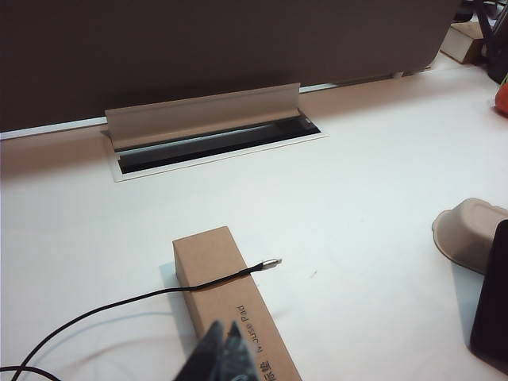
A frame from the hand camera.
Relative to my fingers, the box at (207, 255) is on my left.
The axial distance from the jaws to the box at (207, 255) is twenty-five centimetres.
